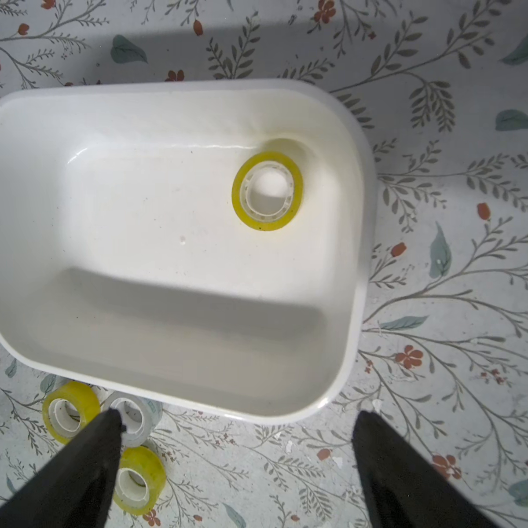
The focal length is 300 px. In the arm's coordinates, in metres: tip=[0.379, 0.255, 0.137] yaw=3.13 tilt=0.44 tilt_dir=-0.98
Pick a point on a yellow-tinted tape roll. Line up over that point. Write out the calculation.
Yellow-tinted tape roll: pixel (134, 496)
Spot straight below the gripper: (288, 316)
Gap right in the image ≈ -0.130 m
Gap up in the image ≈ -0.161 m
Image right, in the arm's axes = (cos(yaw), sin(yaw)) = (cos(3.13), sin(3.13)) = (-1.000, 0.012)
Image up, in the arm's axes = (-sin(yaw), cos(yaw)) = (-0.012, -1.000)
Move = gap right × image right + gap up × image up = -0.130 × (-1.000, 0.012) + (-0.161) × (-0.012, -1.000) = (0.132, 0.159) m
Target = tip + move = (0.379, 0.255) + (0.132, 0.159) = (0.511, 0.414) m
Length of the move = √(0.132² + 0.159²) = 0.207 m
Lined up to begin with (within 0.02 m)? 0.207 ≥ 0.02, so no
